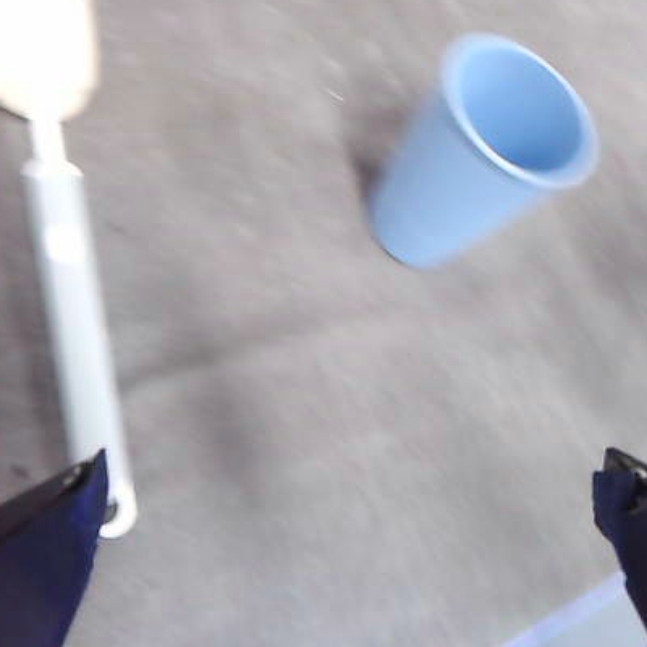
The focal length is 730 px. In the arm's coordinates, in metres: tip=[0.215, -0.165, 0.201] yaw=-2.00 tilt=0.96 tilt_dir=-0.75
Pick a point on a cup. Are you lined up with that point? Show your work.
Cup: pixel (473, 156)
Where the gripper would land, going straight down: (153, 628)
Offset right in the picture ≈ 0.099 m
Offset up in the picture ≈ 0.193 m
Picture right, in the arm's axes = (cos(yaw), sin(yaw)) = (cos(-2.00), sin(-2.00)) = (-0.416, -0.909)
Picture up, in the arm's axes = (-sin(yaw), cos(yaw)) = (0.909, -0.416)
Move = offset right · picture right + offset up · picture up = 0.099 · (-0.416, -0.909) + 0.193 · (0.909, -0.416) = (0.134, -0.170) m
New position = tip + move = (0.215, -0.165) + (0.134, -0.170) = (0.349, -0.335) m
Distance to move = √(0.134² + (-0.170)²) = 0.216 m
Lined up (within 0.02 m)? 0.216 ≥ 0.02, so no
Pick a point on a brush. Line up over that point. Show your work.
Brush: pixel (68, 309)
Where the gripper would land, going straight down: (153, 628)
Offset right in the picture ≈ -0.055 m
Offset up in the picture ≈ 0.118 m
Picture right, in the arm's axes = (cos(yaw), sin(yaw)) = (cos(-2.00), sin(-2.00)) = (-0.416, -0.909)
Picture up, in the arm's axes = (-sin(yaw), cos(yaw)) = (0.909, -0.416)
Move = offset right · picture right + offset up · picture up = -0.055 · (-0.416, -0.909) + 0.118 · (0.909, -0.416) = (0.130, 0.001) m
New position = tip + move = (0.215, -0.165) + (0.130, 0.001) = (0.345, -0.164) m
Distance to move = √(0.130² + 0.001²) = 0.130 m
Already lined up (within 0.02 m)? 0.130 ≥ 0.02, so no
